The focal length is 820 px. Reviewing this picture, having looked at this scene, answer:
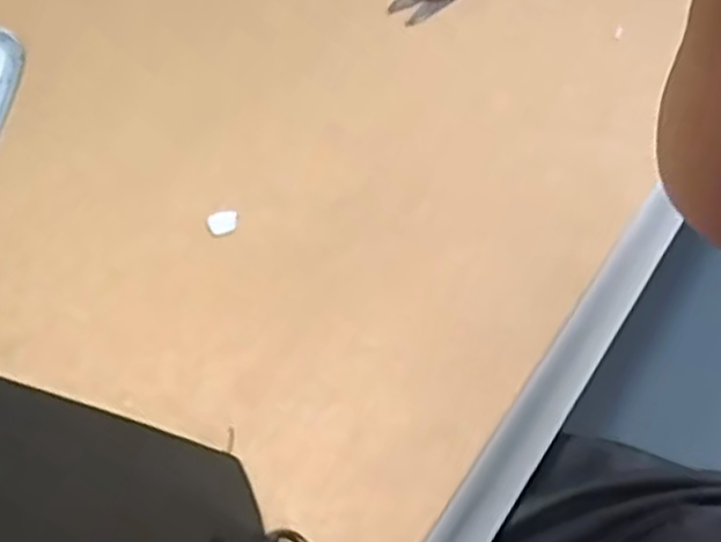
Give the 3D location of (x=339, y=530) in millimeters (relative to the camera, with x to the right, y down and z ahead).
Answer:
(-9, 113, 370)

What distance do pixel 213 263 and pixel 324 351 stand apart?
0.077 metres

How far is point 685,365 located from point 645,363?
30mm

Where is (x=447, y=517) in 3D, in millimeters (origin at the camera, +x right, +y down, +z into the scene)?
(39, 108, 370)

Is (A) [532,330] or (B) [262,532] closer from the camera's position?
(B) [262,532]

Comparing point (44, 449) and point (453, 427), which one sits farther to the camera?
point (453, 427)

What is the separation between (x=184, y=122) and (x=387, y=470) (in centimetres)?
22.8

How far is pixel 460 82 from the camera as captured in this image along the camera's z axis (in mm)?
487

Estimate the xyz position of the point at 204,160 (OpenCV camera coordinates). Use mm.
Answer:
(-87, -62, 459)

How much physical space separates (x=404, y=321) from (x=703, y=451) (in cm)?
34.8

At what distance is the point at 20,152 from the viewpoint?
1.500ft

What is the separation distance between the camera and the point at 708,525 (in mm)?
405

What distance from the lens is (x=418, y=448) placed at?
0.389 m

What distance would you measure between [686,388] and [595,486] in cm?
20.2

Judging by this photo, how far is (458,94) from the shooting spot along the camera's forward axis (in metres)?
0.483

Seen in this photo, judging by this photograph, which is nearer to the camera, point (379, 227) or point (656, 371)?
point (379, 227)

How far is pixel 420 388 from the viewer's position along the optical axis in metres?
0.405

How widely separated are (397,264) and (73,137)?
0.197 meters

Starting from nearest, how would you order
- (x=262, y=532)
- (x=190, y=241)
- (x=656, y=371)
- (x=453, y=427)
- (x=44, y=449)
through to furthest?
(x=44, y=449)
(x=262, y=532)
(x=453, y=427)
(x=190, y=241)
(x=656, y=371)

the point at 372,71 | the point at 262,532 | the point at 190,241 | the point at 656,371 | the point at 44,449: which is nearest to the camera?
the point at 44,449

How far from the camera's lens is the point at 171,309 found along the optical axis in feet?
1.393

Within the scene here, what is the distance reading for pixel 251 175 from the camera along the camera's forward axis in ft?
1.497

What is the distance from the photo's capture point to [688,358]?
62.0cm
